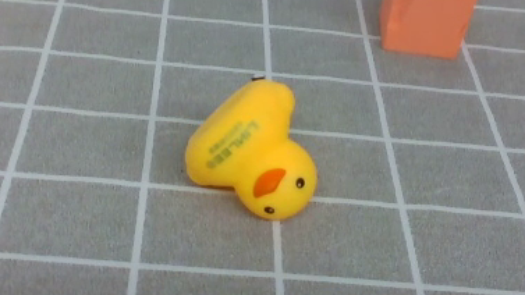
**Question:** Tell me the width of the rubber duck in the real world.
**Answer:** 4.5 cm

